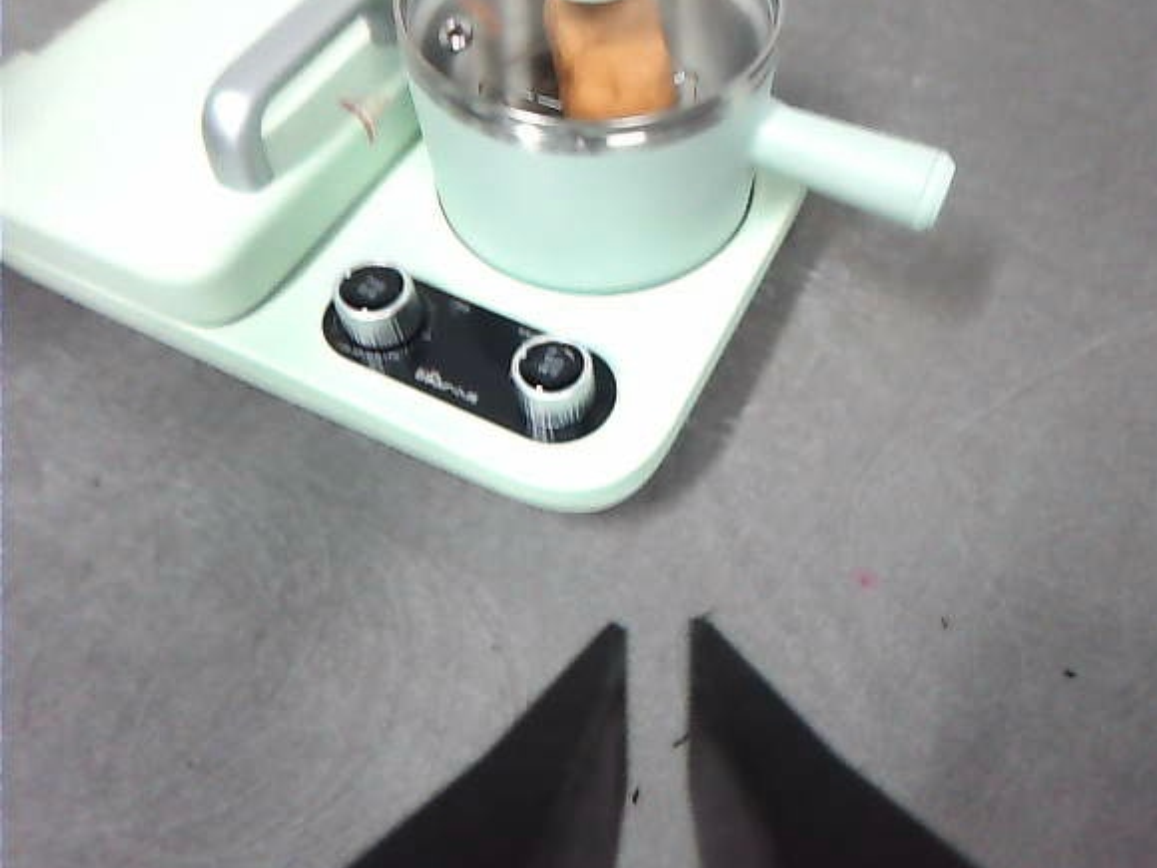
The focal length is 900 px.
Prompt: If the knob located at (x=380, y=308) and the lid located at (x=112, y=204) traded places, would the lid end up to the left or right of the knob?
Response: Right.

Prompt: Suppose the image is cut in two down the middle and only the left piece is saved. Is the lid in the saved piece?
Response: Yes.

